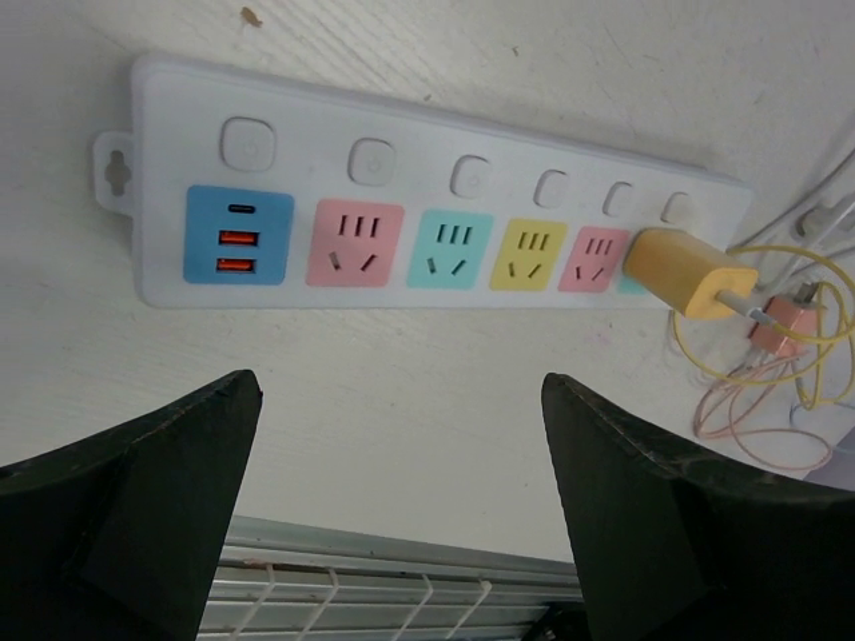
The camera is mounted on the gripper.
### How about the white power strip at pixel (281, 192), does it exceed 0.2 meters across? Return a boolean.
false

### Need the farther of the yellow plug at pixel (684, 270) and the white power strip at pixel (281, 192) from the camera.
the yellow plug

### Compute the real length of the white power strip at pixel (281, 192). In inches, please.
9 inches

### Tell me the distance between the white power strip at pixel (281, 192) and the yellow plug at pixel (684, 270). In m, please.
0.18 meters

